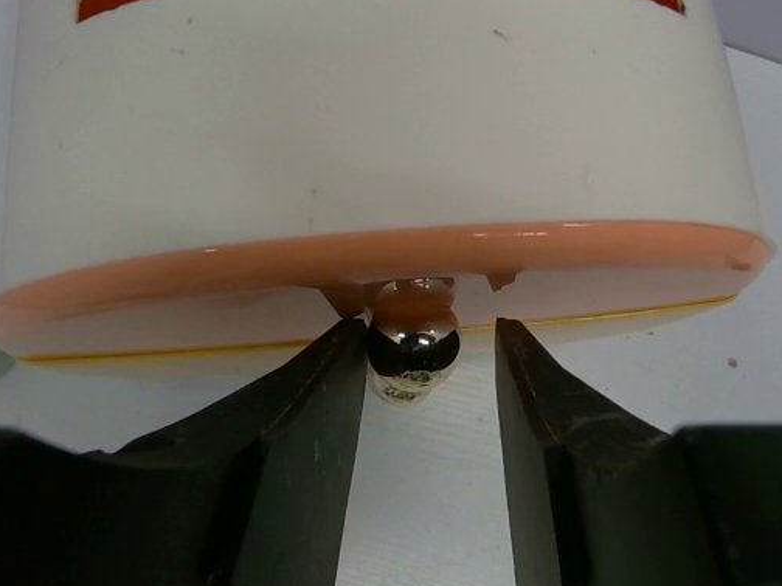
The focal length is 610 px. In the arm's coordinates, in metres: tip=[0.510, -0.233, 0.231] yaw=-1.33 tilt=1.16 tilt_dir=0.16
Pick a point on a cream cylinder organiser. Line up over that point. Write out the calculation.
Cream cylinder organiser: at (371, 72)
Where the gripper would land: (428, 332)
Error right in the picture ≈ -0.017 m
Error up in the picture ≈ 0.043 m
Picture right, in the arm's axes = (cos(yaw), sin(yaw)) = (cos(-1.33), sin(-1.33)) = (0.238, -0.971)
Picture up, in the arm's axes = (-sin(yaw), cos(yaw)) = (0.971, 0.238)
Move = error right × picture right + error up × picture up = -0.017 × (0.238, -0.971) + 0.043 × (0.971, 0.238) = (0.038, 0.027) m
Target = tip + move = (0.510, -0.233) + (0.038, 0.027) = (0.548, -0.206) m
Length of the move = √(0.038² + 0.027²) = 0.047 m
Lined up to begin with (within 0.02 m)? 0.047 ≥ 0.02, so no
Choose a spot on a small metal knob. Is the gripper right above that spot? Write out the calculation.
Small metal knob: at (411, 348)
Where the gripper would land: (428, 332)
Error right in the picture ≈ -0.004 m
Error up in the picture ≈ -0.004 m
Picture right, in the arm's axes = (cos(yaw), sin(yaw)) = (cos(-1.33), sin(-1.33)) = (0.238, -0.971)
Picture up, in the arm's axes = (-sin(yaw), cos(yaw)) = (0.971, 0.238)
Move = error right × picture right + error up × picture up = -0.004 × (0.238, -0.971) + (-0.004) × (0.971, 0.238) = (-0.005, 0.003) m
Target = tip + move = (0.510, -0.233) + (-0.005, 0.003) = (0.505, -0.230) m
Length of the move = √((-0.005)² + 0.003²) = 0.006 m
Lined up (within 0.02 m)? 0.006 < 0.02, so yes
